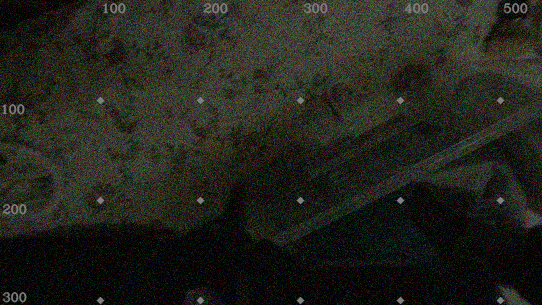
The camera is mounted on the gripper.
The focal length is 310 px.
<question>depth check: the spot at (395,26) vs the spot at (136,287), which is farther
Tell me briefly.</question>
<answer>The spot at (395,26).</answer>
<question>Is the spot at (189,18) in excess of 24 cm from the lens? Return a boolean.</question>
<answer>true</answer>
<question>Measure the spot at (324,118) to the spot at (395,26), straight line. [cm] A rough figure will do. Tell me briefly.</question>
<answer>Approximately 17 cm.</answer>
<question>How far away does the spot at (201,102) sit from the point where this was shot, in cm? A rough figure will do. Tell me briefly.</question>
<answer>49 cm, roughly.</answer>
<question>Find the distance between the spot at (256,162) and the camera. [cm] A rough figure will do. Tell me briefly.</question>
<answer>I'd say 54 cm.</answer>
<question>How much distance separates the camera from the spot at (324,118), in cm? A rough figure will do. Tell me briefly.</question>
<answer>Depth: 52 cm.</answer>
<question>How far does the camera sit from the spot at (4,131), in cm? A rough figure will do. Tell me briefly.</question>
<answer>Somewhere near 48 cm.</answer>
